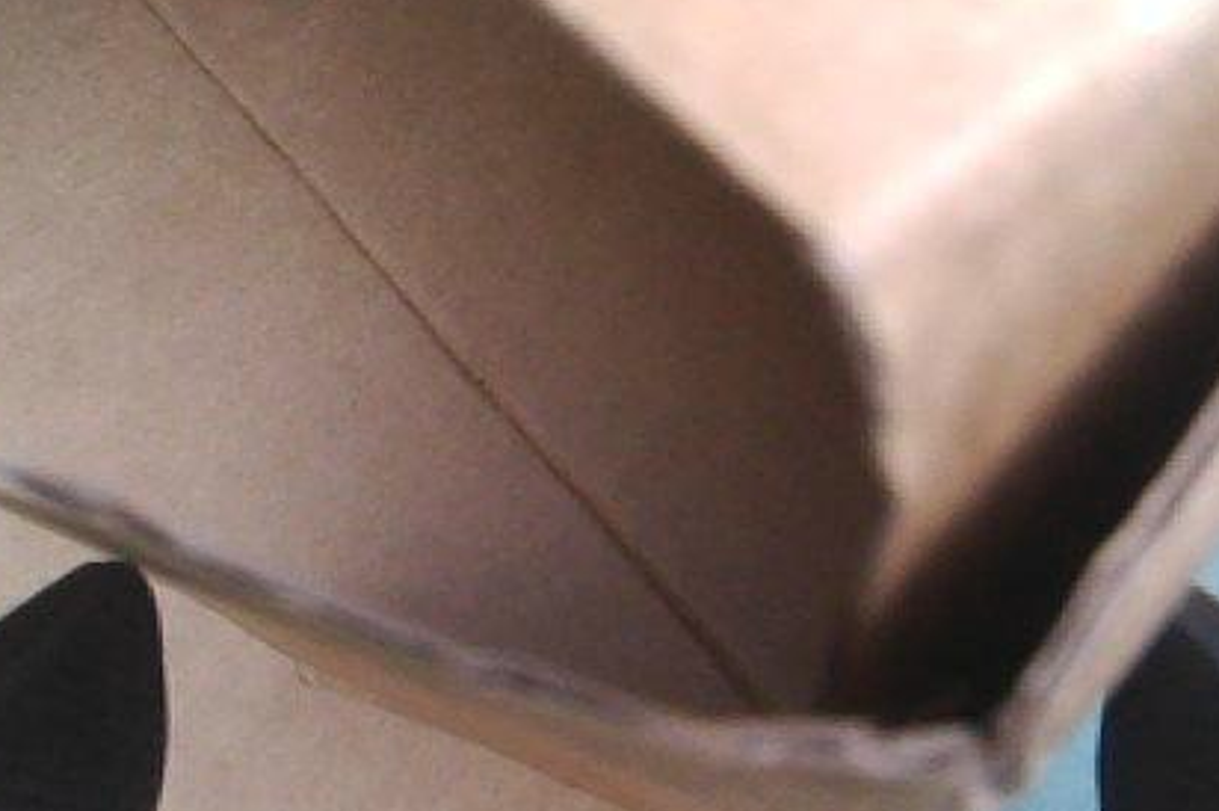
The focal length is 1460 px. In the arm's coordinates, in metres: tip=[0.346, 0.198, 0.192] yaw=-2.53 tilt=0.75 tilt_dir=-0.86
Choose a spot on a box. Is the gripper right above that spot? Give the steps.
Box: at (539, 330)
Spot straight below the gripper: (686, 772)
Offset right in the image ≈ -0.026 m
Offset up in the image ≈ 0.072 m
Image right, in the arm's axes = (cos(yaw), sin(yaw)) = (cos(-2.53), sin(-2.53)) = (-0.819, -0.574)
Image up, in the arm's axes = (-sin(yaw), cos(yaw)) = (0.574, -0.819)
Move = offset right × image right + offset up × image up = -0.026 × (-0.819, -0.574) + 0.072 × (0.574, -0.819) = (0.063, -0.044) m
Target = tip + move = (0.346, 0.198) + (0.063, -0.044) = (0.409, 0.154) m
Distance to move = √(0.063² + (-0.044)²) = 0.077 m
Lined up (within 0.02 m)? 0.077 ≥ 0.02, so no
